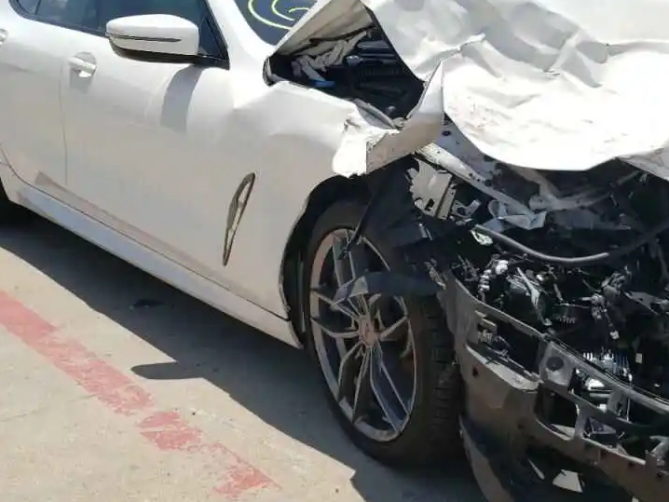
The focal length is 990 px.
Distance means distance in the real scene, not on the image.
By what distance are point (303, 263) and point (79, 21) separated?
209 cm

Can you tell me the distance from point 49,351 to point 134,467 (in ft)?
3.67

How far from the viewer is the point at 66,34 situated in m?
4.74

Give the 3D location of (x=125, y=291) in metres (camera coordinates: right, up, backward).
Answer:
(-0.99, -0.19, -4.90)

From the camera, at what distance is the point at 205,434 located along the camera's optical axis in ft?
11.5

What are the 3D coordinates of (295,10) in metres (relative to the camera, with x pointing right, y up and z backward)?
(-0.15, 0.94, -3.87)

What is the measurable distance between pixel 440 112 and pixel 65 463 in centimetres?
169

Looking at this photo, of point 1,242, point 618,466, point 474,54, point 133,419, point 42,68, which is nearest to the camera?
point 618,466

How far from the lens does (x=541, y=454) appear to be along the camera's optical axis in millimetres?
2678

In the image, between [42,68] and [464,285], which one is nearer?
[464,285]

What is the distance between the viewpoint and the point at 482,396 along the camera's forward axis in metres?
2.63

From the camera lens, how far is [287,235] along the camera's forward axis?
3.32m

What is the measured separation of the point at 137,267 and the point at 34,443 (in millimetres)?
1377

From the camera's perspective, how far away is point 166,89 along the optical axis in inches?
152

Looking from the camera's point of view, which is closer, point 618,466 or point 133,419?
point 618,466

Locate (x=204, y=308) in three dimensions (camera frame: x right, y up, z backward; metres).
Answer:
(-0.59, -0.26, -4.64)

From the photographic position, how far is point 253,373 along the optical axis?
13.0 ft

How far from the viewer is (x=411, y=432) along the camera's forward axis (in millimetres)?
2978

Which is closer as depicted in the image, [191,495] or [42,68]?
[191,495]

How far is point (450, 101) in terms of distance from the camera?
2.78m

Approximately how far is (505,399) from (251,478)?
1.02 m

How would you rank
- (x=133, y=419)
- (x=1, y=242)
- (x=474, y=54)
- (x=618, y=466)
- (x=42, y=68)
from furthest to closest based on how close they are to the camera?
1. (x=1, y=242)
2. (x=42, y=68)
3. (x=133, y=419)
4. (x=474, y=54)
5. (x=618, y=466)

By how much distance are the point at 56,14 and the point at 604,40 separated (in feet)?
9.80
